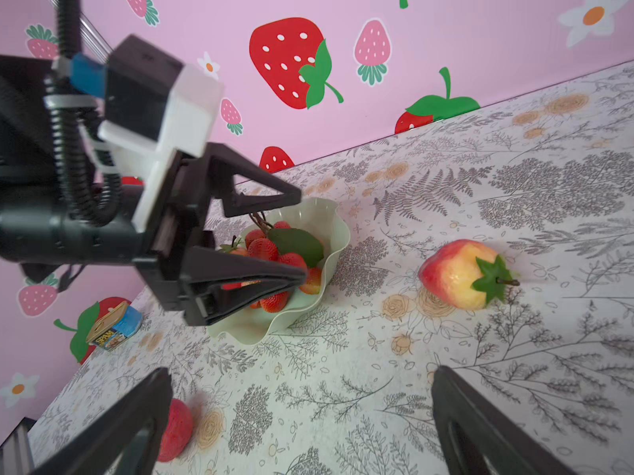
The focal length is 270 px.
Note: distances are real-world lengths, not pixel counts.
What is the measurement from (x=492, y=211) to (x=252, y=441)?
1.133ft

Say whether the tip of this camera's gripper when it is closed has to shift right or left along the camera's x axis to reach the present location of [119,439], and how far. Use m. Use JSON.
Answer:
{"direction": "left", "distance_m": 0.044}

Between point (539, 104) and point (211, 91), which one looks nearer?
point (211, 91)

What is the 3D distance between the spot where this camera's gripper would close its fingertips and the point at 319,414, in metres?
0.198

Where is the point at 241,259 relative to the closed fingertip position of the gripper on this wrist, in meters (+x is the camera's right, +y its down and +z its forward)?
(-0.040, -0.036, 0.065)

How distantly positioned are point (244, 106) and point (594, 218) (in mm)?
674

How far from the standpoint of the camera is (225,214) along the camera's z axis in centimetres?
21.4

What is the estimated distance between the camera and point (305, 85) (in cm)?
57.0

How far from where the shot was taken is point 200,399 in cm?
34.6

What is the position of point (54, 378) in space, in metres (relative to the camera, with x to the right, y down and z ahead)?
(-0.622, 0.311, 0.600)

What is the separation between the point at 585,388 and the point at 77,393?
2.504 feet

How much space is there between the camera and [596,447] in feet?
0.556

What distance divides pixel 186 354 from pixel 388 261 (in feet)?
1.128

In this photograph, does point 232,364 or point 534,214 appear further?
point 232,364

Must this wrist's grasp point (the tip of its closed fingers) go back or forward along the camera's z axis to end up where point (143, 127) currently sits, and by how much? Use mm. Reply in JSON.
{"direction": "forward", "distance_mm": 25}

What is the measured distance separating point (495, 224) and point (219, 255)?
28.6 centimetres

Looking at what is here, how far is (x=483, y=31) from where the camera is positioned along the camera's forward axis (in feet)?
1.333

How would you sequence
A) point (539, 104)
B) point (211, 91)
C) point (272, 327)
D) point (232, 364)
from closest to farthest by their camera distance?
point (211, 91)
point (272, 327)
point (232, 364)
point (539, 104)

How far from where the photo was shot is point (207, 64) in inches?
24.61

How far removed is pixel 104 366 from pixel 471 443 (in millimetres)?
690

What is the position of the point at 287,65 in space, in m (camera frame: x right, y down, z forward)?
(-0.066, -0.344, 0.556)

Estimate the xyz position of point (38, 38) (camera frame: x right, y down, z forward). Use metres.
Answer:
(-0.679, -0.454, 0.596)

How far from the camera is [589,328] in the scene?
8.06 inches

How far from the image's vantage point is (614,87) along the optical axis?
335 mm

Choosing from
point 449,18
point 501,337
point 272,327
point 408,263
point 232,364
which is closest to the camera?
point 501,337

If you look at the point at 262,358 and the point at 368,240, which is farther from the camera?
the point at 368,240

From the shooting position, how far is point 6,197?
14.9 cm
